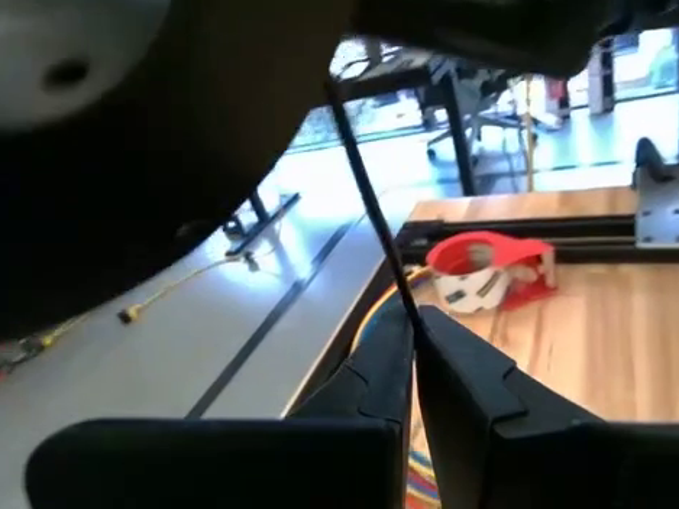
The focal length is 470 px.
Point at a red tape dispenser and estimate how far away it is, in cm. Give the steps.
Location: (492, 268)
Opposite edges: (434, 276), (554, 263)
Size in pixels = √((554 - 434)² + (276 - 263)²) = 121 px
Actual size ≈ 12.3 cm
Distance from the camera = focal length · actual size / size in pixels = 470 · 12.3 / 121 = 47.8 cm
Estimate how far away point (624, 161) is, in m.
2.33
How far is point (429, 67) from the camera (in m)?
1.68
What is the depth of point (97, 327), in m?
2.52
